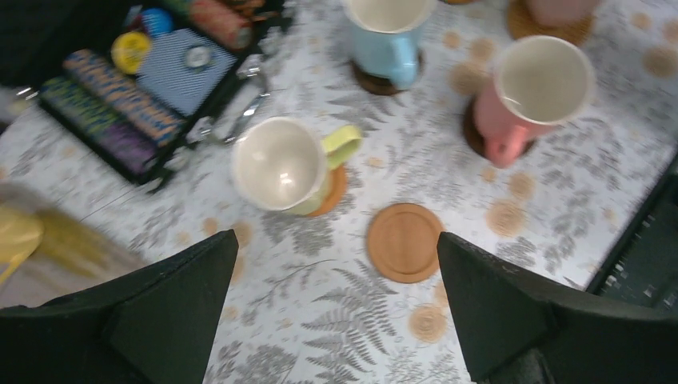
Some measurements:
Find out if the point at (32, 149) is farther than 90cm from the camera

No

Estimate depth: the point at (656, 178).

About 37.9cm

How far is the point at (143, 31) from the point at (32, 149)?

About 21.8cm

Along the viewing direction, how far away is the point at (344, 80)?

About 43.0cm

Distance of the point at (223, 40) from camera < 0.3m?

No

